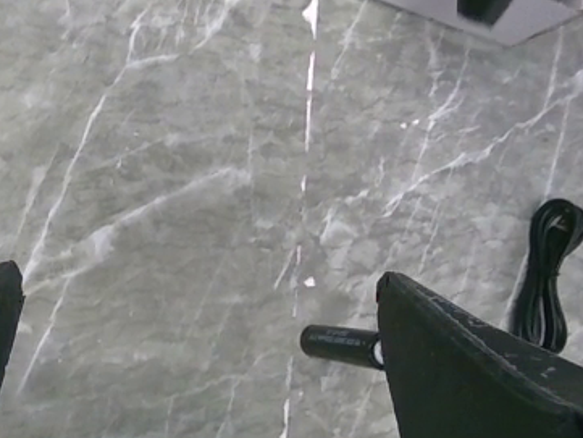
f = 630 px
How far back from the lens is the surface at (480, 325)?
The depth is 4.4 inches.

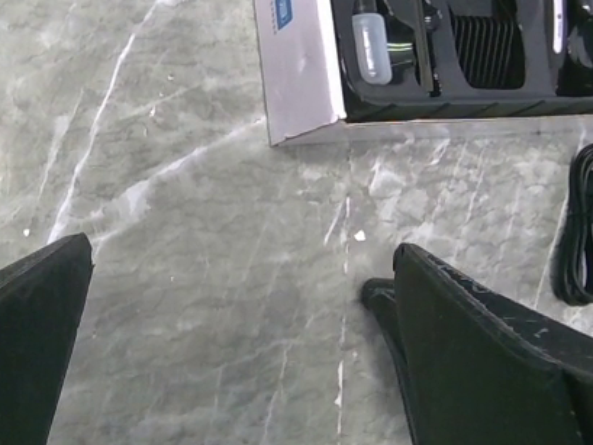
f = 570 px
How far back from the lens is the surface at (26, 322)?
The depth is 4.3 inches.

